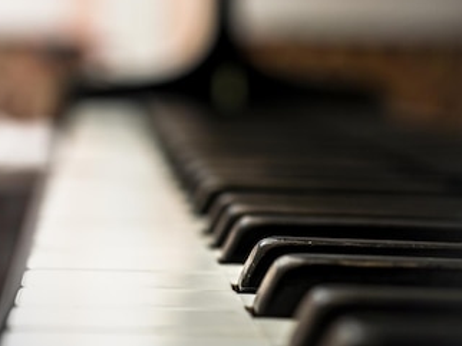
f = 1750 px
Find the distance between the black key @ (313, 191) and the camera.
approx. 51.0cm
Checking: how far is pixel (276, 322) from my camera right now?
approx. 37.6cm
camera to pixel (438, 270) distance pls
approx. 39.2cm
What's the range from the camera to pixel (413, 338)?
approx. 32.8cm
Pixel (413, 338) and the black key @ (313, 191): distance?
approx. 18.3cm
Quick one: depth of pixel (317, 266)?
approx. 38.5cm
